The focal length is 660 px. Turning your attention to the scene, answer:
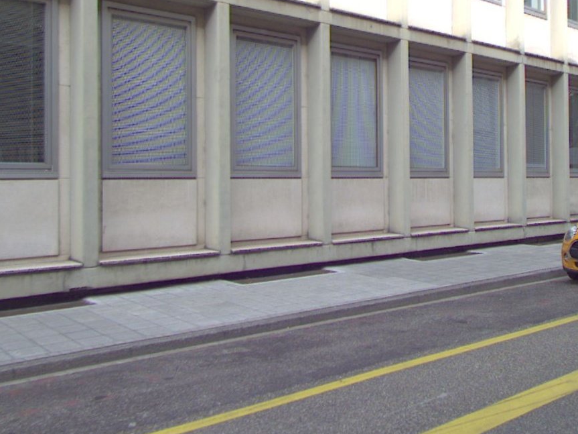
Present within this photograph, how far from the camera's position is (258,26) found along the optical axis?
1020 cm

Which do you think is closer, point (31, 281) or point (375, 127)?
point (31, 281)

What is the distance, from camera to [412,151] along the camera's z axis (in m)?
12.6

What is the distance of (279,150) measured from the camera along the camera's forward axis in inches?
419

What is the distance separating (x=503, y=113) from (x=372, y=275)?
642cm

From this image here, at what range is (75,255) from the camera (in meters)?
8.56

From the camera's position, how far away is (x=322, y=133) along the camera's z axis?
35.1 feet

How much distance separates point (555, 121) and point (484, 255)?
534cm

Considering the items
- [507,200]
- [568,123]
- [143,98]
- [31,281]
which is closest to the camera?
[31,281]

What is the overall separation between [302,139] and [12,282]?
16.0 ft

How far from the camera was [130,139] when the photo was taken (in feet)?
29.7

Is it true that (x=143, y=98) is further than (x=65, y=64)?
Yes

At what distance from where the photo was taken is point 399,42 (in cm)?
1181

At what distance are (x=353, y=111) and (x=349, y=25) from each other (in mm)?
1451

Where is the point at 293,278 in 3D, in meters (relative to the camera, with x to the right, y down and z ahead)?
(0.07, 0.85, 9.68)

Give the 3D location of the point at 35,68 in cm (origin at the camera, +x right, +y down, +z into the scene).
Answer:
(-309, -175, 823)

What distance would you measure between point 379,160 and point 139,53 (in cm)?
483

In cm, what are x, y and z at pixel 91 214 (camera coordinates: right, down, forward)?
(-243, -4, 841)

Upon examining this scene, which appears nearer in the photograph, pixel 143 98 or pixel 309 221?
pixel 143 98

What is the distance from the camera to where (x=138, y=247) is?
30.1ft

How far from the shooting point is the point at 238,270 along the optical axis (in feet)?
32.7

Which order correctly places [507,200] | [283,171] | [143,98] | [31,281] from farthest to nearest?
[507,200], [283,171], [143,98], [31,281]

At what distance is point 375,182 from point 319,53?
8.38ft
